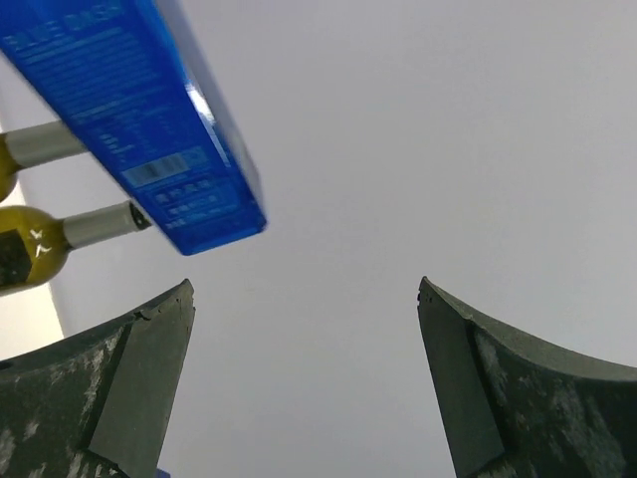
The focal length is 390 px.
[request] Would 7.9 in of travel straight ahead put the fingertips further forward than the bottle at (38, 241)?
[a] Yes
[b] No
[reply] [a]
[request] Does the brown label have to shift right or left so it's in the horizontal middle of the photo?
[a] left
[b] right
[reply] [b]
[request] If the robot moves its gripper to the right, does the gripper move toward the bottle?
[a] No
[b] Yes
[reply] [a]
